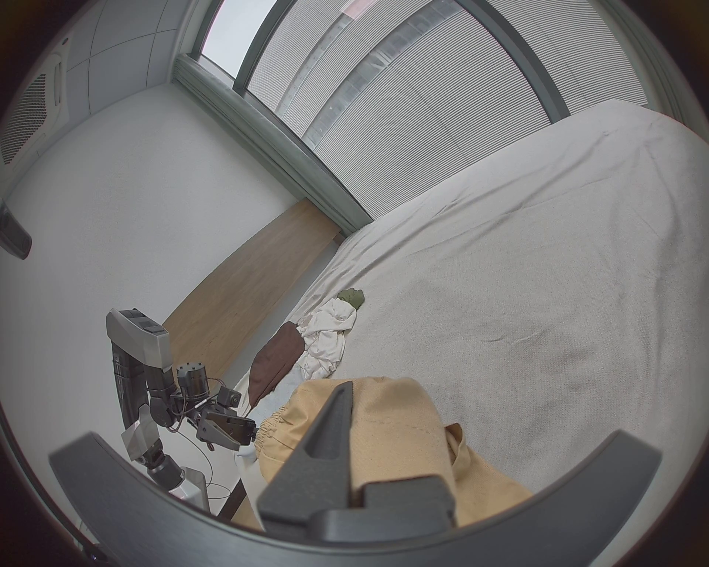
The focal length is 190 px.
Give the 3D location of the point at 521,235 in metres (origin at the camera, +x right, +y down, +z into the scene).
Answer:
(0.316, -0.092, 0.280)

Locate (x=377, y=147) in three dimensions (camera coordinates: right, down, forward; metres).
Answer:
(0.152, -0.873, 1.055)

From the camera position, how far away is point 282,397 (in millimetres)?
453

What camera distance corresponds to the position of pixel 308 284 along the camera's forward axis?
1.284 meters

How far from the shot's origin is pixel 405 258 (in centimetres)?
56.2

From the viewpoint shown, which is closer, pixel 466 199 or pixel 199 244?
pixel 466 199

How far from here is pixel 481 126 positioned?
0.716 m

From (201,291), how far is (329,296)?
69.6cm

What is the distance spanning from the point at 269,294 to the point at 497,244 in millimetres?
1069

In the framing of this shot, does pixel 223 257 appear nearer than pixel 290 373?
No

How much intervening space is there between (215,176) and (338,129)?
90.7cm

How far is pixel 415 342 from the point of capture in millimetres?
316

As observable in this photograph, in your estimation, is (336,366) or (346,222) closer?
(336,366)

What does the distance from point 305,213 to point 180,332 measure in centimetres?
111.1

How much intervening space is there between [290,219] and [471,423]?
4.552 ft

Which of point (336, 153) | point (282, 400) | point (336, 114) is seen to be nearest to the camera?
point (282, 400)

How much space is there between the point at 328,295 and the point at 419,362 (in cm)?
59.3

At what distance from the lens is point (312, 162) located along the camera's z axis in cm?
117.8

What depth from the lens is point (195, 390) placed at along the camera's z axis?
250 mm

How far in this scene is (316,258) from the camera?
4.536 ft

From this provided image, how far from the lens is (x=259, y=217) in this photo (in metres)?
1.204

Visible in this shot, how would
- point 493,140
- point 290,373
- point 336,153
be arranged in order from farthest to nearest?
1. point 336,153
2. point 493,140
3. point 290,373

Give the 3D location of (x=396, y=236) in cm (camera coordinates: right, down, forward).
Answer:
(17.4, -19.5, 76.0)
